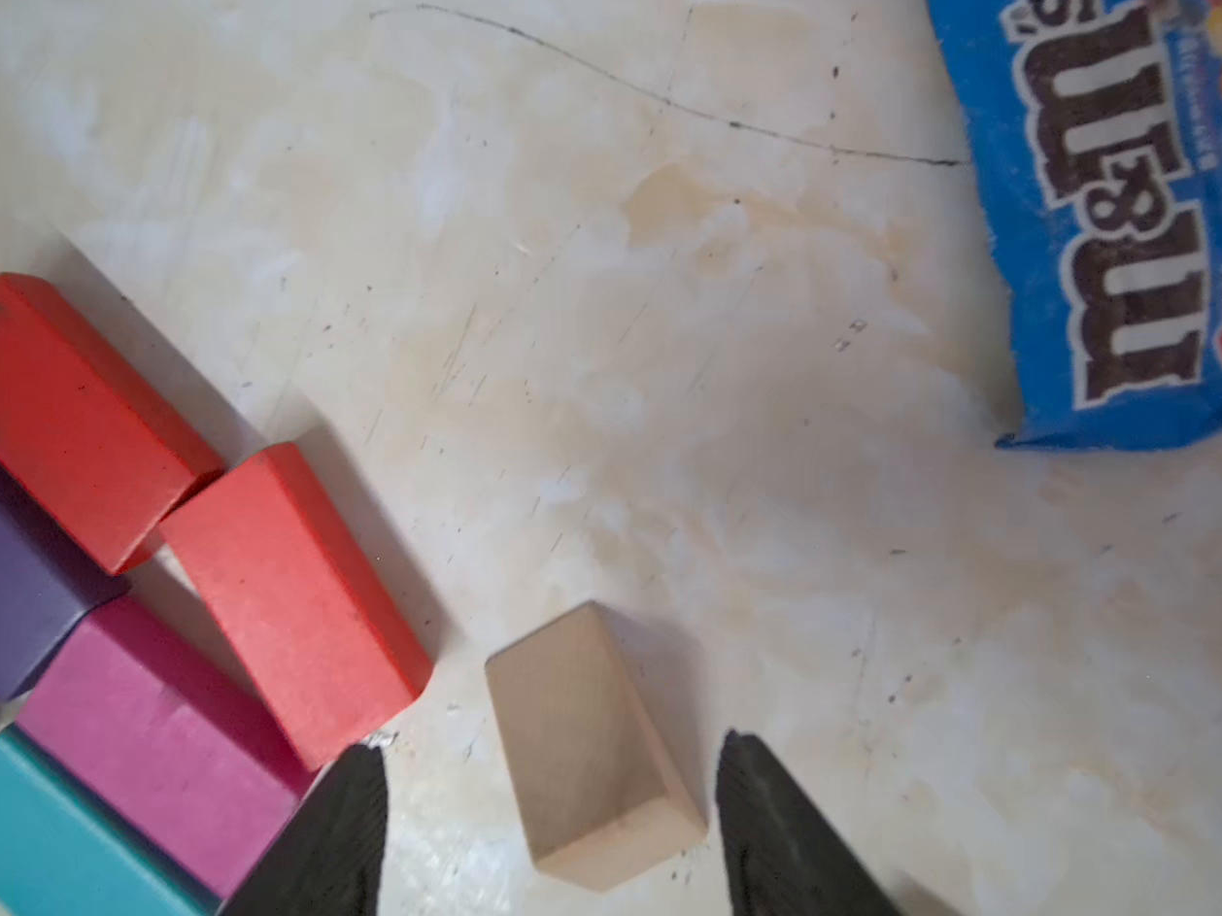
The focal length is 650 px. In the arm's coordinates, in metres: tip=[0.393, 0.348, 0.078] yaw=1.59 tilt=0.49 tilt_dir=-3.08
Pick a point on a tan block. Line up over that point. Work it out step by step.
Tan block: at (592, 753)
Where the gripper would land: (557, 653)
Gap right in the image ≈ 0.008 m
Gap up in the image ≈ -0.014 m
Image right, in the arm's axes = (cos(yaw), sin(yaw)) = (cos(1.59), sin(1.59)) = (-0.019, 1.000)
Image up, in the arm's axes = (-sin(yaw), cos(yaw)) = (-1.000, -0.019)
Move = gap right × image right + gap up × image up = 0.008 × (-0.019, 1.000) + (-0.014) × (-1.000, -0.019) = (0.014, 0.008) m
Target = tip + move = (0.393, 0.348) + (0.014, 0.008) = (0.407, 0.356) m
Length of the move = √(0.014² + 0.008²) = 0.016 m
Lined up before moving (within 0.02 m)? 0.016 < 0.02, so yes
